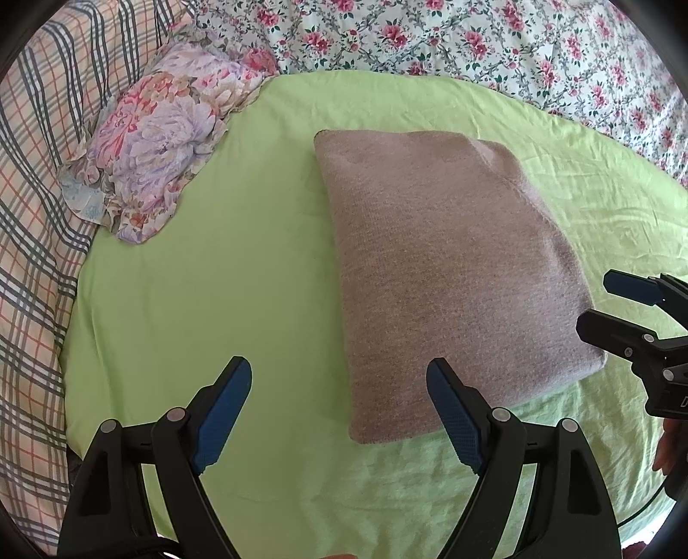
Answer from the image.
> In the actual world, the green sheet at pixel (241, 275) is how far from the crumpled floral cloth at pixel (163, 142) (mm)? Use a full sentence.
The segment joining the green sheet at pixel (241, 275) and the crumpled floral cloth at pixel (163, 142) has a length of 277 millimeters.
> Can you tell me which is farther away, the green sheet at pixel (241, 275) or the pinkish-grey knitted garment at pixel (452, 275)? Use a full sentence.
Between the pinkish-grey knitted garment at pixel (452, 275) and the green sheet at pixel (241, 275), the one that lies farther from the camera is the green sheet.
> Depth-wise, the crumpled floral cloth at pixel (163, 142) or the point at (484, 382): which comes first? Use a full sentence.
For the crumpled floral cloth at pixel (163, 142) versus the point at (484, 382), closer to the camera is the point at (484, 382).
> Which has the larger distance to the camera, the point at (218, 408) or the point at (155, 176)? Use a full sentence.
Of the pair the point at (218, 408) and the point at (155, 176), the one farther out is the point at (155, 176).
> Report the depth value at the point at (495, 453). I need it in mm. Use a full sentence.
The point at (495, 453) sits 53 millimeters from the camera.
